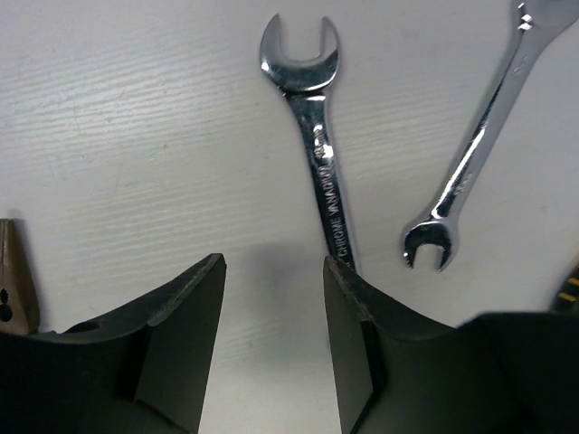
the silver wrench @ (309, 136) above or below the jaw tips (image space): Above
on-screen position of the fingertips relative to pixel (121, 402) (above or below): Above
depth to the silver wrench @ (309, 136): 16.8 centimeters
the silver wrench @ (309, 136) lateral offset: Right by 1.6 centimeters
